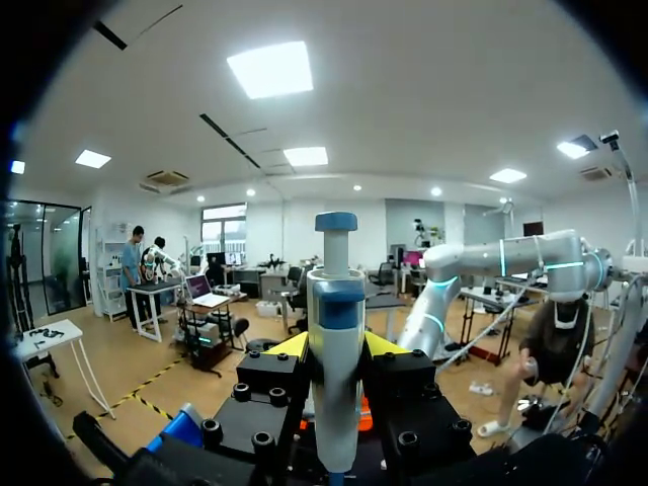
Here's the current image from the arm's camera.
Estimate the distance between the camera and pixel (298, 190).
(A) 18.56 m
(B) 4.64 m
(C) 7.37 m
(D) 11.70 m
(B) 4.64 m

Range to pixel (259, 266)?
(A) 8.78 m
(B) 4.49 m
(B) 4.49 m

Of pixel (287, 76) and pixel (224, 330), which lies nearer to the camera?
(A) pixel (224, 330)
(B) pixel (287, 76)
(B) pixel (287, 76)

